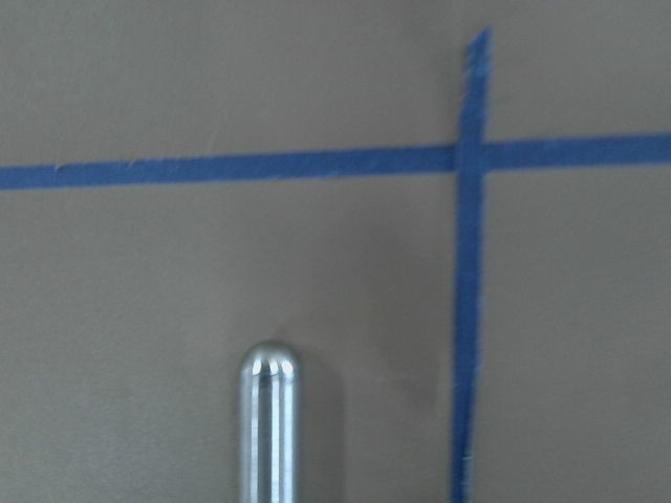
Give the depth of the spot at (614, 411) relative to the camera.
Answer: 17.8cm
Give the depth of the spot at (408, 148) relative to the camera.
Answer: 17.7cm
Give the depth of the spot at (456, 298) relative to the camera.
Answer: 18.2cm
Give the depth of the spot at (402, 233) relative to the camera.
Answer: 18.2cm
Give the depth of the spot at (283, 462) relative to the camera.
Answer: 20.4cm
